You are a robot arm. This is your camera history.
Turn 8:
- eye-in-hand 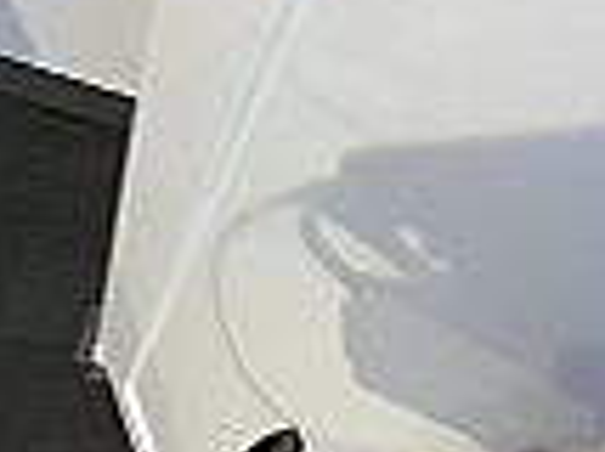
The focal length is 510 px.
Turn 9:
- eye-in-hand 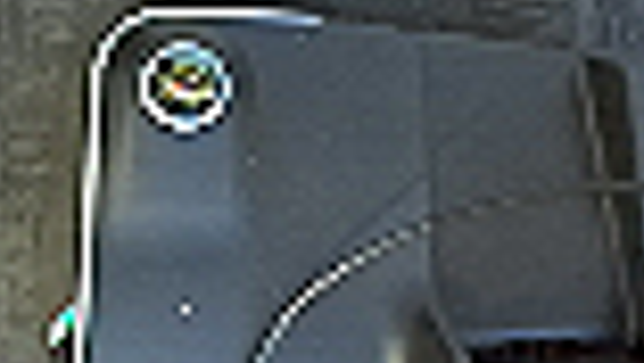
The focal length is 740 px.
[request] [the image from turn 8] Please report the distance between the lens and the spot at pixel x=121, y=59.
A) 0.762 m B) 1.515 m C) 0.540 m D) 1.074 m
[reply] D
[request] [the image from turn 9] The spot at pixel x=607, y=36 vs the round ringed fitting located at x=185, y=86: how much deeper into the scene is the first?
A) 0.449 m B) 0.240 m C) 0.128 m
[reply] A
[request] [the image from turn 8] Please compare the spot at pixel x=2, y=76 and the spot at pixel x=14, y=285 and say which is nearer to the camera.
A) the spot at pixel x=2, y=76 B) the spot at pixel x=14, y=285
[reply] B
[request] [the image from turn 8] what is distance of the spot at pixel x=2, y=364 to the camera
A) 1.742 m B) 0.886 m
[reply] B
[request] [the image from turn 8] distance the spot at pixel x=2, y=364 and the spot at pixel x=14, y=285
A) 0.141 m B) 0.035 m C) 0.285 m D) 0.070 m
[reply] A
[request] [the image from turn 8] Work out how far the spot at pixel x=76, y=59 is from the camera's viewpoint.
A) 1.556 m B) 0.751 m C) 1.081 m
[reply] C
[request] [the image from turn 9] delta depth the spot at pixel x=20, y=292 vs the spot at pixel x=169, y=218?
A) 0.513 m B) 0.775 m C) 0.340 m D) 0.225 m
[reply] D
